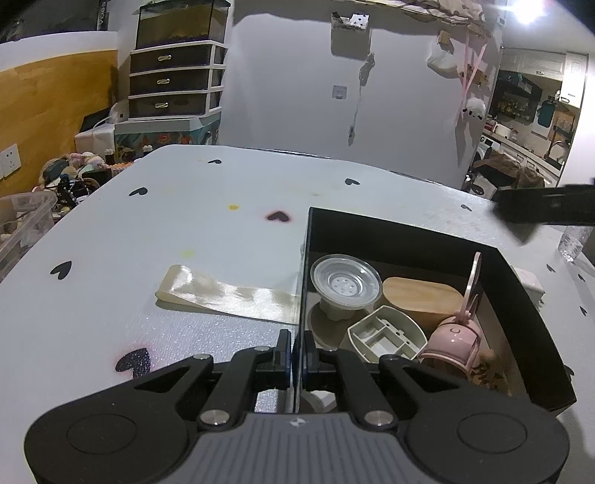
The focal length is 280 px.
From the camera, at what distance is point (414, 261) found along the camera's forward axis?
0.244 metres

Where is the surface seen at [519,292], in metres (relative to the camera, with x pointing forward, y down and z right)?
(0.184, 0.018, 0.194)

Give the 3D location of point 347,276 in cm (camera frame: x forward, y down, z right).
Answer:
(21.4, 0.3, 3.9)

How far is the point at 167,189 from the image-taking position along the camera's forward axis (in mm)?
364

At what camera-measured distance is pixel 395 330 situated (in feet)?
0.656

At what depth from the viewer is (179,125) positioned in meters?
0.754

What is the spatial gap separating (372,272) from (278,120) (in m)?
1.004

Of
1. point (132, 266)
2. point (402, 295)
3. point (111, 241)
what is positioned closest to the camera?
point (402, 295)

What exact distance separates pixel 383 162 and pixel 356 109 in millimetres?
259

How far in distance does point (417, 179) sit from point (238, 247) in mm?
462

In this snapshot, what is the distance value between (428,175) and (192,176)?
1.047m

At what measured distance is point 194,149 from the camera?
1.683 feet

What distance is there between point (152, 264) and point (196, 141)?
2.506ft

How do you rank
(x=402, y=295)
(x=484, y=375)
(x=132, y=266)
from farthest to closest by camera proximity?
(x=132, y=266), (x=402, y=295), (x=484, y=375)

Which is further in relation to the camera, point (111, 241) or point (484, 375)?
point (111, 241)

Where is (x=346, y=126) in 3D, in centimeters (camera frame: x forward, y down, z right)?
(99.9, -58.6, 20.1)

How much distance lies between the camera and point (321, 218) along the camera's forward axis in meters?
0.220

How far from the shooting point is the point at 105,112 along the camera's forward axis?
81.7cm

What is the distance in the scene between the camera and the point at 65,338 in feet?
0.526

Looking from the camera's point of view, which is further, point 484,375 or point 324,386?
point 484,375

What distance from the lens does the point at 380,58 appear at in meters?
0.796

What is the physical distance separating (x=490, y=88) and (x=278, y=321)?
1.300 meters

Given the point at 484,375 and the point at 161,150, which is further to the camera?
the point at 161,150
